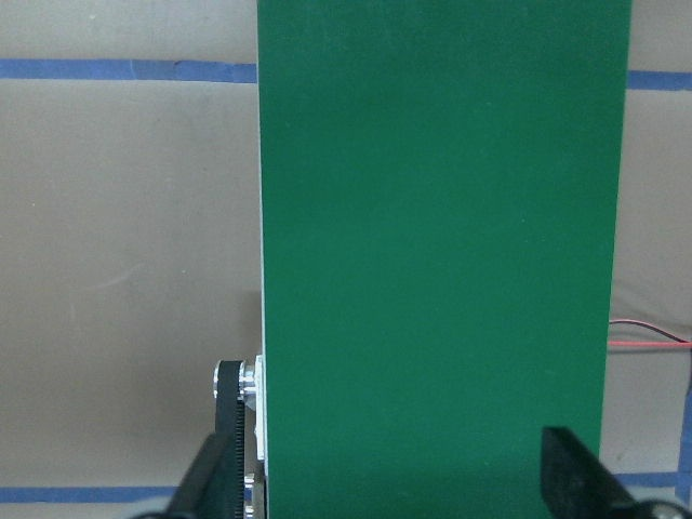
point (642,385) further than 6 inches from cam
yep
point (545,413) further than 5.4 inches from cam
yep
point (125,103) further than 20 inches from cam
nope
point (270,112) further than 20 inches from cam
nope
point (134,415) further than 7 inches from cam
yep
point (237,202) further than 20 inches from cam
nope
